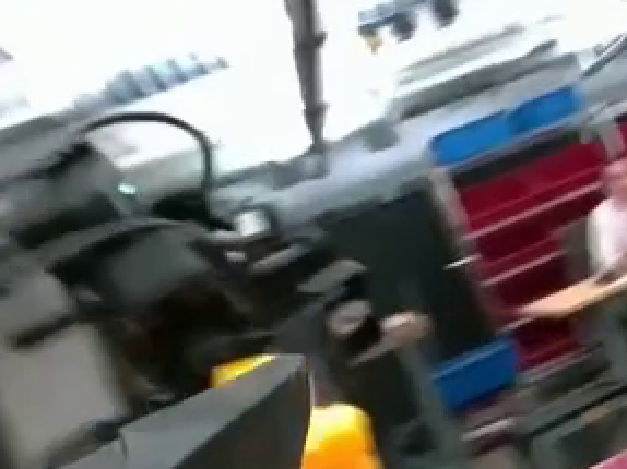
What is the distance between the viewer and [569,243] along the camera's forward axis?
405.7 cm

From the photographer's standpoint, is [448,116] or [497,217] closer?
[497,217]

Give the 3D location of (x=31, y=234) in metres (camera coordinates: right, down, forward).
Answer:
(-0.141, 0.001, 0.403)

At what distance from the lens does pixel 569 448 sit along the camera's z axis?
232.6cm

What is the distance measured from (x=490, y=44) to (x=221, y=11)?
1.910 metres

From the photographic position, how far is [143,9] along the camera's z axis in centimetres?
400.4

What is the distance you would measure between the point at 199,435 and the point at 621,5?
549.3cm

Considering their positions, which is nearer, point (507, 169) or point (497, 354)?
point (497, 354)

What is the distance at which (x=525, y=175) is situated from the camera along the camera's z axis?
4421 millimetres

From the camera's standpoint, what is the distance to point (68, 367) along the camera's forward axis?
5.553 meters

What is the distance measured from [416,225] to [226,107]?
1380 millimetres

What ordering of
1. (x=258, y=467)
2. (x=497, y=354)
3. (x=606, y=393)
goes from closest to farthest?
(x=258, y=467), (x=606, y=393), (x=497, y=354)

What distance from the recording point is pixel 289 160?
524.2 cm

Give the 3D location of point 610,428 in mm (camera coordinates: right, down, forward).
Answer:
(1042, 690, 2328)

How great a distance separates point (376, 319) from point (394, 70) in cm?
473.0

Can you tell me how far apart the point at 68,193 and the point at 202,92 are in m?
4.018

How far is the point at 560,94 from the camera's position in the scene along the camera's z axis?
444.5 centimetres

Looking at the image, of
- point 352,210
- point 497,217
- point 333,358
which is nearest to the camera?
point 333,358

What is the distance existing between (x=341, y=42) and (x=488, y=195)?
1.367 meters

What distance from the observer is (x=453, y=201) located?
448.1 cm

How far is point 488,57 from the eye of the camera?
16.155 ft

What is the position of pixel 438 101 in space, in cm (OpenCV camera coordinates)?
(87.6, -93.6, 493.2)
